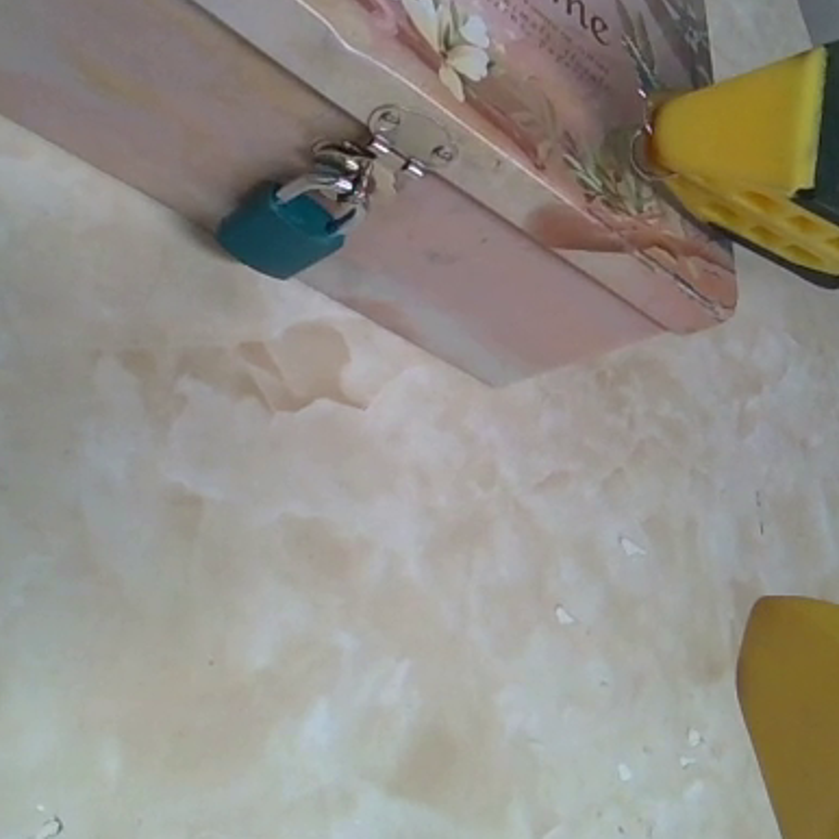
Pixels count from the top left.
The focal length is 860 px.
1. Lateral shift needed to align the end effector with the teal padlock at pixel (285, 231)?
Left 19mm
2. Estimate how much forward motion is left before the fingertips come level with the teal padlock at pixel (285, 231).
132mm
